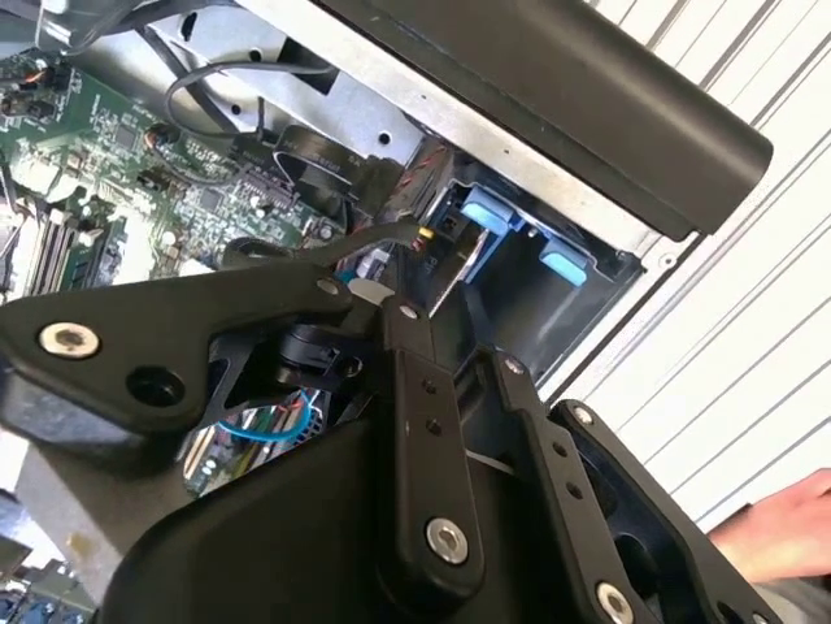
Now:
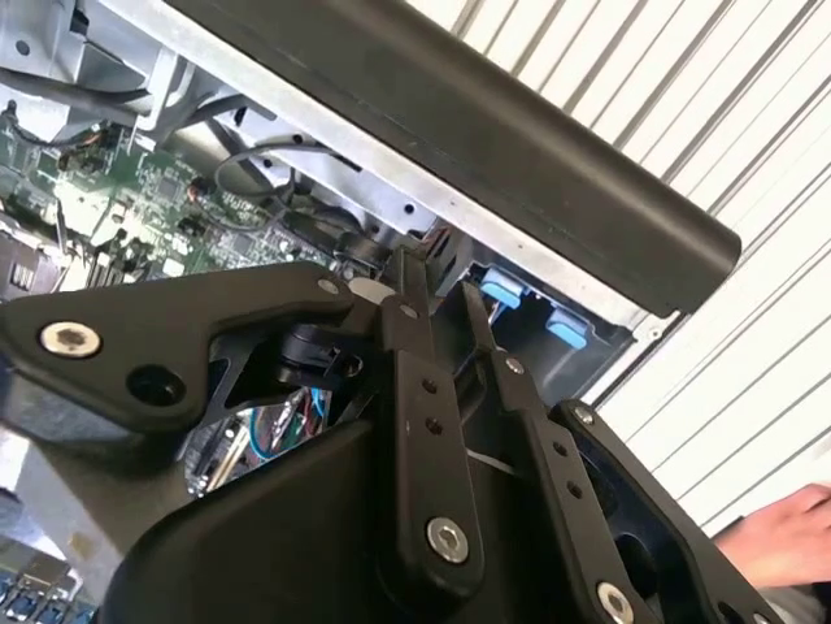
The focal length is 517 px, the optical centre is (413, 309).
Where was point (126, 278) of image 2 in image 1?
[82, 238]
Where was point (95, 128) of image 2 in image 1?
[40, 64]
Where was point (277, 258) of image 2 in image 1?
[247, 215]
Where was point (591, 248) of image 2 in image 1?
[593, 153]
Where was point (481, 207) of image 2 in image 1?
[459, 102]
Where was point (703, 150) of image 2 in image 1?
[715, 89]
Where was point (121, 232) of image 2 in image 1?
[79, 189]
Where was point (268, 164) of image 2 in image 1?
[236, 110]
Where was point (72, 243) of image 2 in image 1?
[23, 201]
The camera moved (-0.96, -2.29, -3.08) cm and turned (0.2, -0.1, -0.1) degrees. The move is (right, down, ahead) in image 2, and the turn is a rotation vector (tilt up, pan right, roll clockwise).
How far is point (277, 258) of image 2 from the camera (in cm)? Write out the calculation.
In image 1: (247, 215)
Lens distortion: small
Corrected for the turn = (247, 215) rotated by (-0.2, 0.1, 0.1) degrees = (248, 217)
Parallax in y = 217 - 258 = -41 px
Pixels from centre = 217 - 309 = -92 px
Depth = (focal length · move down - pixels from centre · move ahead) / parallax = (517 · (-2.29) - (-92) · (-3.08)) / (-41) = (-1183.93 - 283.36) / (-41) = -1467.29 / (-41) = 35.8 cm
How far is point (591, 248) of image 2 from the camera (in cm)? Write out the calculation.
In image 1: (593, 153)
Lens distortion: small
Corrected for the turn = (593, 153) rotated by (-0.2, 0.1, 0.1) degrees = (594, 155)
Parallax in y = 155 - 248 = -93 px
Pixels from centre = 155 - 309 = -154 px
Depth = (focal length · move down - pixels from centre · move ahead) / parallax = (517 · (-2.29) - (-154) · (-3.08)) / (-93) = (-1183.93 - 474.32) / (-93) = -1658.25 / (-93) = 17.8 cm
